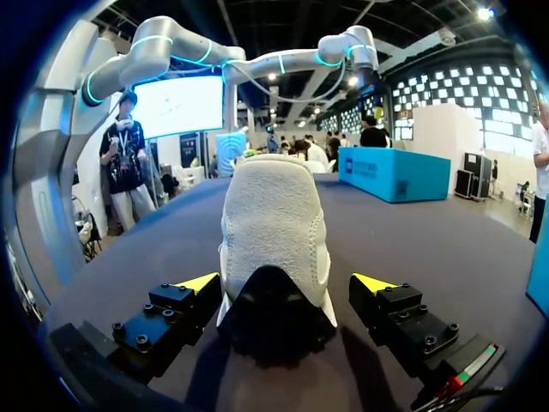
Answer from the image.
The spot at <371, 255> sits 212 millimeters from the camera.
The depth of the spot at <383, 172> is 428 millimeters.
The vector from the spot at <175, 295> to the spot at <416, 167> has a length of 543 millimeters.
